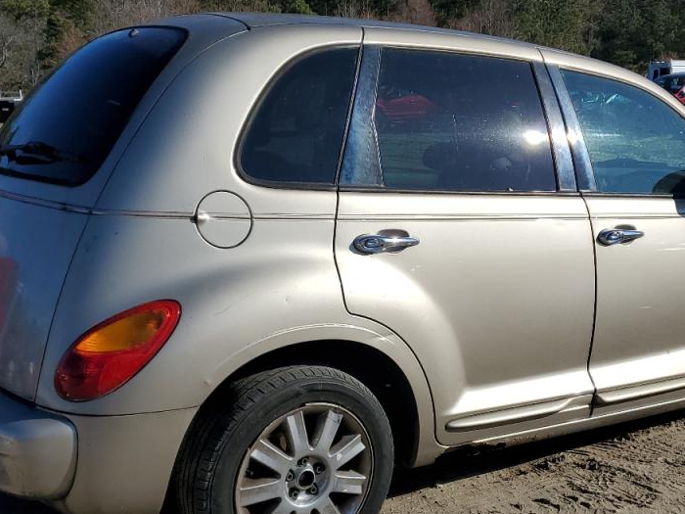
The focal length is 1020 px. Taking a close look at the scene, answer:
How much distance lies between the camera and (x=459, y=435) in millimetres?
3761

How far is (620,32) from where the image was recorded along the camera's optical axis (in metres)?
72.6

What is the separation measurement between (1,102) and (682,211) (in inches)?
784

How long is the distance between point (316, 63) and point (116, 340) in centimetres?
121

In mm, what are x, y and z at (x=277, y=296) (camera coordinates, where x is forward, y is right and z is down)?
(3223, -205, 125)

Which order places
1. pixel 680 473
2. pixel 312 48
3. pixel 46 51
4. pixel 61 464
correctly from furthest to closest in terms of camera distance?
pixel 46 51
pixel 680 473
pixel 312 48
pixel 61 464

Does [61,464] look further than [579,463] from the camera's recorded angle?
No

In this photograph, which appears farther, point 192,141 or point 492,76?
point 492,76

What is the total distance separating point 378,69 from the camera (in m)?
3.71

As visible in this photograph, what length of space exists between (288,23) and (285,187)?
2.16 ft

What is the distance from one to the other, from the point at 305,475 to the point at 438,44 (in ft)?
5.62

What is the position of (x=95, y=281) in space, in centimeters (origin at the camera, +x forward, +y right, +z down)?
(306, -74, 7)

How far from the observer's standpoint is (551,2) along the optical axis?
60.9 m

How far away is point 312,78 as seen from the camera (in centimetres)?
355

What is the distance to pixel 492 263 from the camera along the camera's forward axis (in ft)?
12.3

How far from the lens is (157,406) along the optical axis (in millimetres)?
3064

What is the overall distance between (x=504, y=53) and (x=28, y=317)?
210 cm

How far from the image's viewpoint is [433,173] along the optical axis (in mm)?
3746

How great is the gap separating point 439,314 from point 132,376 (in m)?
1.14

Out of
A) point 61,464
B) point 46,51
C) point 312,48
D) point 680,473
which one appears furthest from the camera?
point 46,51

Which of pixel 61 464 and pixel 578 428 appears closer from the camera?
pixel 61 464

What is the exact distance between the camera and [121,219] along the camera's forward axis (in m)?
3.13

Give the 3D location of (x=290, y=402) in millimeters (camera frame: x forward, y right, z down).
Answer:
(3225, -167, 466)
